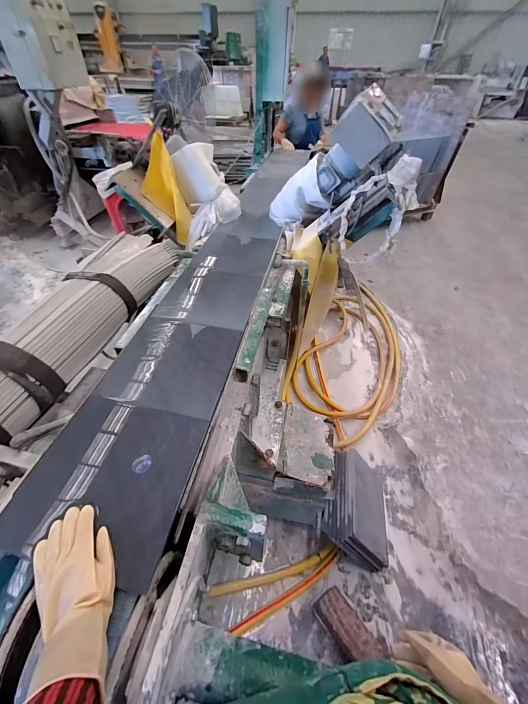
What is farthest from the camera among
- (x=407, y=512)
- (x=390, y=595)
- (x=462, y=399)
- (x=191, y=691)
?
(x=462, y=399)

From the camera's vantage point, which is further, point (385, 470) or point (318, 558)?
point (385, 470)

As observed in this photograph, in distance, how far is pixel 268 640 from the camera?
1.036 m

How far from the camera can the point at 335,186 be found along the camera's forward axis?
4.053 ft

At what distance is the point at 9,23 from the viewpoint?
4.798 feet

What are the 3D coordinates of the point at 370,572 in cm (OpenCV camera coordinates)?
(37.8, 77.7, 118.1)

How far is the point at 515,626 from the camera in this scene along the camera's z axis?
3.637 ft

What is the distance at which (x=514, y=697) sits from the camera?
995 millimetres

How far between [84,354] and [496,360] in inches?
91.06

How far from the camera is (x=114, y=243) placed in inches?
50.40

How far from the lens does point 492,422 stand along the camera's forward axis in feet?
5.563

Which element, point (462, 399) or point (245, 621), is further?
point (462, 399)

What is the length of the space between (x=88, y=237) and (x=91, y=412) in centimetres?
208.4

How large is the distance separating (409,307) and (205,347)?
189.5 cm

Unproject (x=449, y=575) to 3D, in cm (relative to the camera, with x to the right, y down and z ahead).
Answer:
(66.5, 79.3, 119.5)

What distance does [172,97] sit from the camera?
181.4 cm

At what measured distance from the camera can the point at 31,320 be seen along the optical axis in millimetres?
1000

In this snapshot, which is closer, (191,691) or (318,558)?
(191,691)

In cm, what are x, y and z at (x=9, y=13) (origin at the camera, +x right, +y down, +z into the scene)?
(-133.5, -178.4, 143.0)

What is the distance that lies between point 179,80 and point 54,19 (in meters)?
0.721

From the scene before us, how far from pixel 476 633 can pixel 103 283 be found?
1.716 m

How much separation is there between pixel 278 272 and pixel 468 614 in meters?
1.361

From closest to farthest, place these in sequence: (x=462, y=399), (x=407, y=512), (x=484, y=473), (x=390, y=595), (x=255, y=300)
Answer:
(x=255, y=300)
(x=390, y=595)
(x=407, y=512)
(x=484, y=473)
(x=462, y=399)
